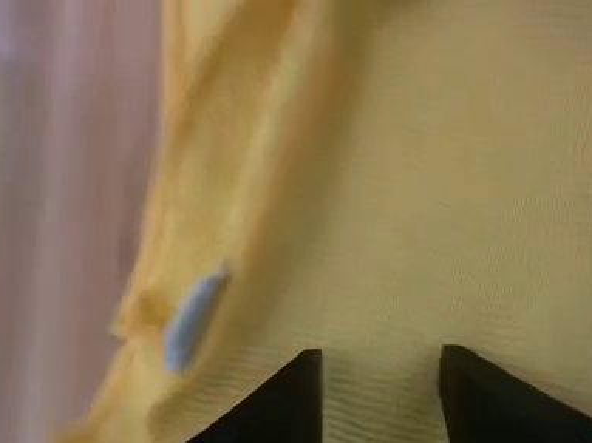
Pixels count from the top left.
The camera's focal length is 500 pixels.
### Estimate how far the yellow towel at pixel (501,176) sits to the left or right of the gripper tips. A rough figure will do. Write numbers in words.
Three centimetres to the right

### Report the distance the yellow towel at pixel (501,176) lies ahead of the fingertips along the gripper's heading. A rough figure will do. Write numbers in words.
Two centimetres

